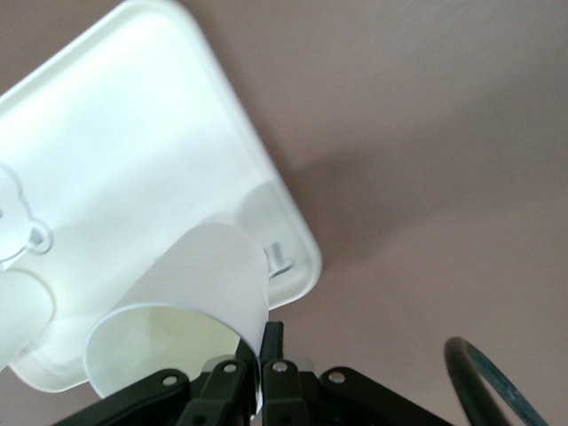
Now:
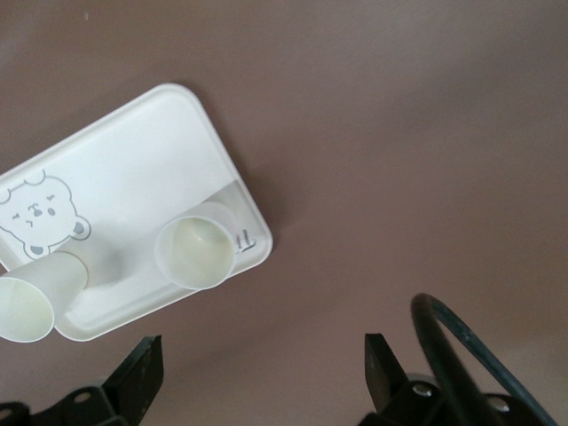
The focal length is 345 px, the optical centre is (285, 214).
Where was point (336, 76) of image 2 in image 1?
out of view
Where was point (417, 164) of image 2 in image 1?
out of view
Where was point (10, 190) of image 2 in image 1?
out of view
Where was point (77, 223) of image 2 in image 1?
[33, 229]
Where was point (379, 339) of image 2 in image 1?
on the gripper
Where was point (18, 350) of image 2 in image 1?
out of view
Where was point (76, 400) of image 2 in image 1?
on the gripper
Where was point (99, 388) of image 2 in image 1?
on the gripper
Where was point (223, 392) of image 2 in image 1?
out of view
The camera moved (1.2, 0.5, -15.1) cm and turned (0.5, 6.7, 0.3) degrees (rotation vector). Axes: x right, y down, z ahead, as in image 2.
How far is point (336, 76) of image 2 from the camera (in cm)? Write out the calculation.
In image 1: out of view, so can't triangulate
Depth ≈ 34.9 cm
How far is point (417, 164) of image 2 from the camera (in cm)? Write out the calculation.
In image 1: out of view, so can't triangulate
Depth ≈ 37.6 cm
